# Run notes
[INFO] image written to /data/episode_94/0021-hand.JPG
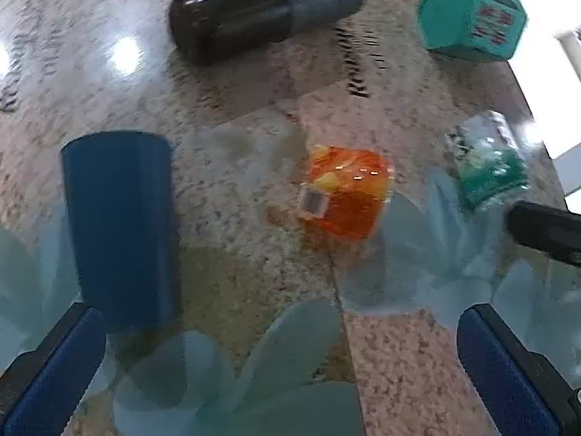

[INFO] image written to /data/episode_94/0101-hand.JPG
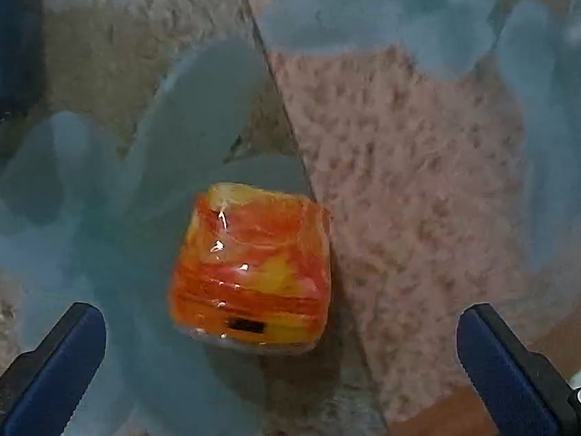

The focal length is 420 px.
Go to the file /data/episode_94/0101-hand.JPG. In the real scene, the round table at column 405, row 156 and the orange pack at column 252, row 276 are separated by 12.0cm, point to point.
